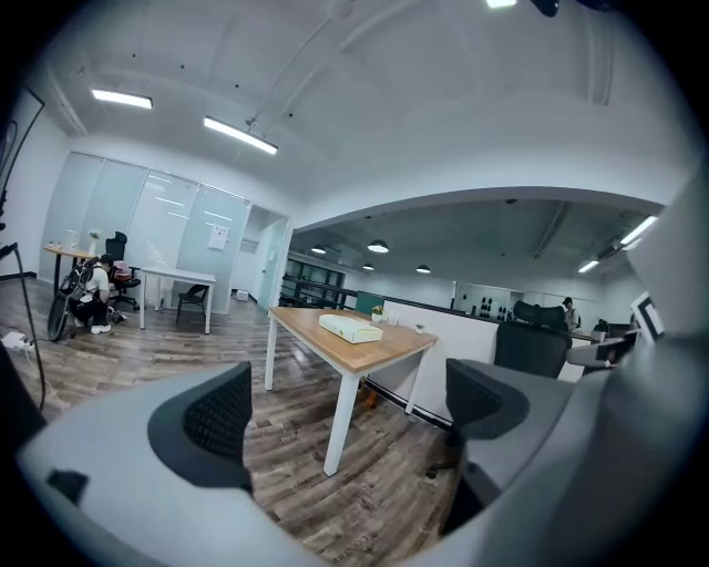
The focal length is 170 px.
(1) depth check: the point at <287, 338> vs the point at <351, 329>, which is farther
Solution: point at <287, 338>
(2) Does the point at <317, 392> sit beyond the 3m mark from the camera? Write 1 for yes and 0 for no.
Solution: 0
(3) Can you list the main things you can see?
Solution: I can see a wooden-topped table with a box on it, a white table, office chairs, frosted glass panels, ceiling lights, and a person crouching by a wheel.
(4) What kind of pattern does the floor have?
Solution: The floor has a wood-grain plank pattern in mixed grey and brown tones.
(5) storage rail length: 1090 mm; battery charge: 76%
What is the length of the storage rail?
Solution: 1090 mm
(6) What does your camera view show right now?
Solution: It shows a wide-angle view of an office-like room with tables, chairs and people in the background, with the gripper's jaws in the foreground.
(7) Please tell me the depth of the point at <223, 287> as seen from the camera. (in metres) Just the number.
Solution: 2.84
